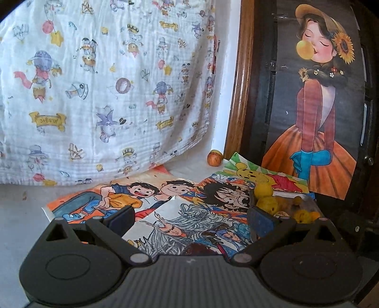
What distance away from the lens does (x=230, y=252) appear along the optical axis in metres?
0.24

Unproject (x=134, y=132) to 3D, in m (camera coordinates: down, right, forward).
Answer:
(-0.071, -0.127, 0.377)

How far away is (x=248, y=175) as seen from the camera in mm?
671

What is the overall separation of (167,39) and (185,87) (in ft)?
0.51

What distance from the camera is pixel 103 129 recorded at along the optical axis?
1.012 ft

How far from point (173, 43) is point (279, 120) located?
0.72 metres

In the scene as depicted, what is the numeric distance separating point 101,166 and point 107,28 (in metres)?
0.29

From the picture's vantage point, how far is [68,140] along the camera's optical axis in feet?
0.83

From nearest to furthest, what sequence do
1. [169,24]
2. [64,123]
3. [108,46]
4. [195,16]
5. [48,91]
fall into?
[48,91]
[64,123]
[108,46]
[169,24]
[195,16]

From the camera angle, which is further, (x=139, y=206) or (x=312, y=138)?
(x=312, y=138)

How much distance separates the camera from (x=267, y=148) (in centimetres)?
92.4

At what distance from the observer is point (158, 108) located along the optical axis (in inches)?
16.56

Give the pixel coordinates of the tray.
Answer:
(284,194)

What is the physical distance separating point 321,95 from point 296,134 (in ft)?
0.92

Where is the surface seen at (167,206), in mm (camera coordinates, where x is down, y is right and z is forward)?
(86, -48, 349)

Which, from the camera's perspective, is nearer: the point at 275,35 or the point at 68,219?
the point at 68,219

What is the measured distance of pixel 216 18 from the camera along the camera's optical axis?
0.58m

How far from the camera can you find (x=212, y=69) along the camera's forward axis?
611 mm
